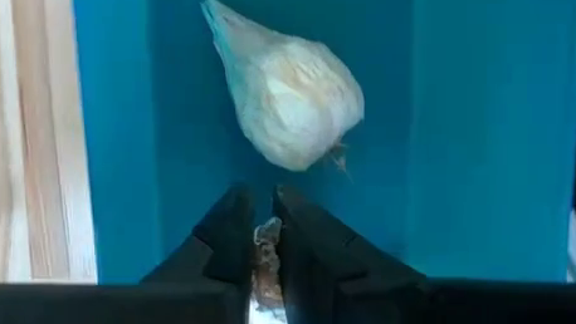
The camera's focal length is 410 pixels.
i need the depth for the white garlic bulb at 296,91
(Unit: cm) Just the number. 12.2
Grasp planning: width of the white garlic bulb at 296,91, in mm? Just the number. 31
